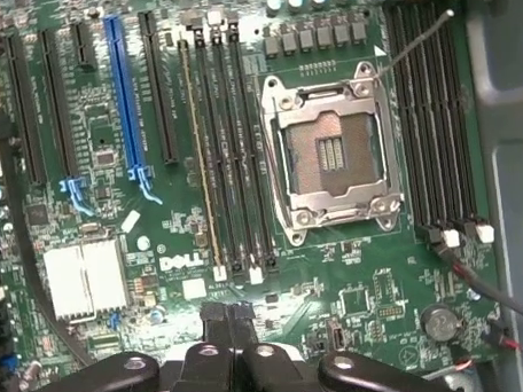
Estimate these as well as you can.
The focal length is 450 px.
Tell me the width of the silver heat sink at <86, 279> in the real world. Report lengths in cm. 4.5 cm.
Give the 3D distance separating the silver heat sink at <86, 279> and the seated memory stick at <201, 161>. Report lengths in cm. 9.8 cm.
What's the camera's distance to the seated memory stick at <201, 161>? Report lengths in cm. 26.9 cm.
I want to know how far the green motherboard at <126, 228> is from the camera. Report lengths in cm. 27.6 cm.
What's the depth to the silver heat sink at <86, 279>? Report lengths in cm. 26.8 cm.
